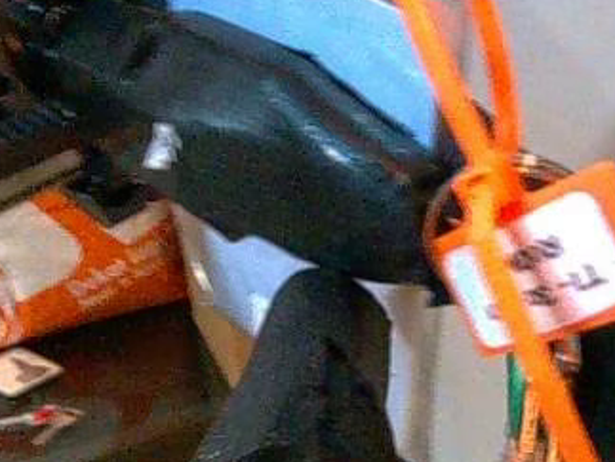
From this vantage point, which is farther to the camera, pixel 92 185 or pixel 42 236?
pixel 42 236

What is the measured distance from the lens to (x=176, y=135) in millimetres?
97

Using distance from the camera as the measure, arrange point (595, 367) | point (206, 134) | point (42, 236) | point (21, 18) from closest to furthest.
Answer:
point (595, 367)
point (206, 134)
point (21, 18)
point (42, 236)

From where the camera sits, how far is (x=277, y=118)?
0.279 ft

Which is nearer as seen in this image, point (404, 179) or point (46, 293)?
point (404, 179)

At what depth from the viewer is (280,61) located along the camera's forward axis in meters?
0.090

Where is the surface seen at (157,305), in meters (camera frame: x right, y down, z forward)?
(-0.151, 0.076, 0.812)

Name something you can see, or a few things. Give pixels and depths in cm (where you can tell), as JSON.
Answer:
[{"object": "orange zip tie", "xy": [461, 75]}, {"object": "orange tag", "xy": [549, 263], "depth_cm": 6.9}]

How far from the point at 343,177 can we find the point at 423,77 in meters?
0.013

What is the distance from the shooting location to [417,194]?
75 mm

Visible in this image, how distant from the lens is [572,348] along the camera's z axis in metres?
0.070

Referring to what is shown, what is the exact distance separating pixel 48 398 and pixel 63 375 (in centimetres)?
3.3

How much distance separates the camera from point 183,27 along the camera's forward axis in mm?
102

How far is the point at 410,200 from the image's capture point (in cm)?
7.5

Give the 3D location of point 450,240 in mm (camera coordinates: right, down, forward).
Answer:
(14, 1, 73)

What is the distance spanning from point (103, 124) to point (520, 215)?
2.64 inches

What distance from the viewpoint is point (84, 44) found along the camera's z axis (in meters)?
0.113
